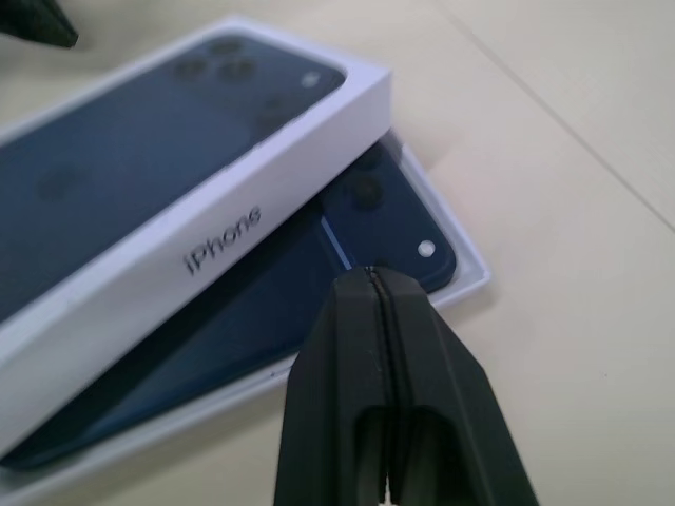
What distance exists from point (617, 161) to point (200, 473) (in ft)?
0.759

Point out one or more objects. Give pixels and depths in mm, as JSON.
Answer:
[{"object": "white box", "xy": [469, 279], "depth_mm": 155}]

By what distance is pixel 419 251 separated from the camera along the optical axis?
14.1 cm

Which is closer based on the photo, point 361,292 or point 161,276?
point 361,292

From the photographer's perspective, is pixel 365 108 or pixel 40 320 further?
pixel 365 108

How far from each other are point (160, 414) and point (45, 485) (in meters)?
0.034

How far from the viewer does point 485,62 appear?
0.784 feet

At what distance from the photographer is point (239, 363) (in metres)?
0.123

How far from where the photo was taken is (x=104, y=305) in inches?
4.14

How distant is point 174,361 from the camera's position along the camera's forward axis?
0.121 meters

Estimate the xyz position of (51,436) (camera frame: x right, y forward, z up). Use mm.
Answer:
(-78, 115, -52)

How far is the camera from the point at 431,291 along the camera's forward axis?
14.1cm

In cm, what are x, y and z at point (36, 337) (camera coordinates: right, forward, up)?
(-7.0, 9.7, -2.0)

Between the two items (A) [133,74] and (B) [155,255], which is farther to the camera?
(A) [133,74]

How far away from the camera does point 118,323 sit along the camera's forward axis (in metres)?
0.110

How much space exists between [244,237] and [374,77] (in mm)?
71

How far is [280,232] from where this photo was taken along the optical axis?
14.4 cm

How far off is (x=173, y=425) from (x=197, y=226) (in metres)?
0.061
